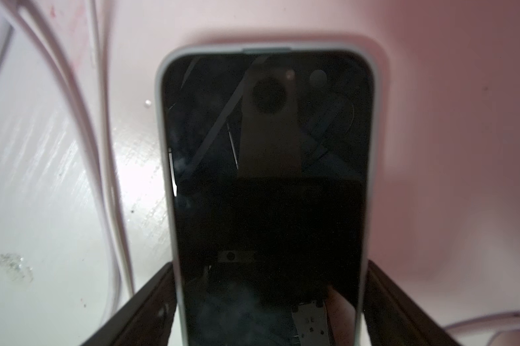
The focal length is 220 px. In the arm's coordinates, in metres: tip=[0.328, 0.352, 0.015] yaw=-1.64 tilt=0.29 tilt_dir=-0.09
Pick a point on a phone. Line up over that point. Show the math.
Phone: at (266, 112)
Going straight down, the gripper lands at: (266, 274)
Error right in the picture: about 0.000 m
Error up in the picture: about 0.064 m
Picture right, in the arm's axes = (cos(yaw), sin(yaw)) = (cos(-1.64), sin(-1.64)) = (-0.069, -0.998)
Picture up, in the arm's axes = (-sin(yaw), cos(yaw)) = (0.998, -0.069)
Move = error right * picture right + error up * picture up = 0.000 * (-0.069, -0.998) + 0.064 * (0.998, -0.069) = (0.064, -0.004) m
Goal = tip + move = (0.328, 0.352) + (0.064, -0.004) = (0.392, 0.348) m
Length of the move = sqrt(0.064^2 + (-0.004)^2) = 0.064 m
Lined up before the move (within 0.02 m)? 0.064 >= 0.02, so no
